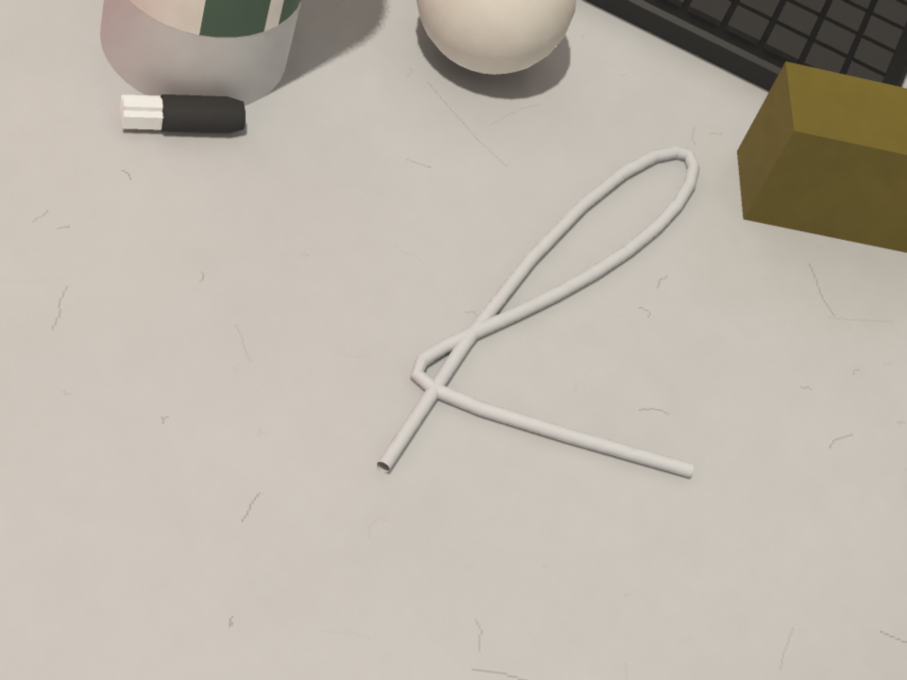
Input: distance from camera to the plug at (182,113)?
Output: 0.662 metres
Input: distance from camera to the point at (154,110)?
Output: 0.661 metres
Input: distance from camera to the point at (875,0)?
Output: 0.813 metres
